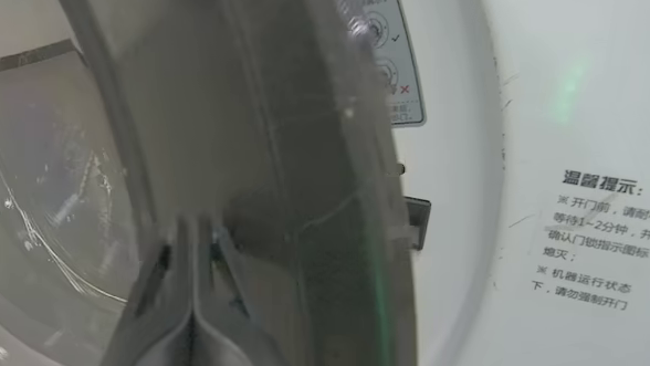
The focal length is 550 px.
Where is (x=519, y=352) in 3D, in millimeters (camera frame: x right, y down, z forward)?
(65, 59, 220)

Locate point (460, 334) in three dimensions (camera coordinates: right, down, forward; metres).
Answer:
(0.048, 0.056, 0.230)

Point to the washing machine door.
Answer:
(230, 24)

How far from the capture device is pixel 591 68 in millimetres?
175

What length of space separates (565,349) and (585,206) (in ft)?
0.168

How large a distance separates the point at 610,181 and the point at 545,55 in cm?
4.1

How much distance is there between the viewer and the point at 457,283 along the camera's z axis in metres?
0.224

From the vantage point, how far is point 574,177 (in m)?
0.191

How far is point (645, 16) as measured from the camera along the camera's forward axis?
162 millimetres

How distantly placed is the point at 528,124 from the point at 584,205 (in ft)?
0.094

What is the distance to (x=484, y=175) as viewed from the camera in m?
0.205

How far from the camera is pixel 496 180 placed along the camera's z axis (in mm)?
204

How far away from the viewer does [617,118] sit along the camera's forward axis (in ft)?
0.579

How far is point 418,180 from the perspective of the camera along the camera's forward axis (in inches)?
8.40

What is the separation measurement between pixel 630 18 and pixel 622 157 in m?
0.039
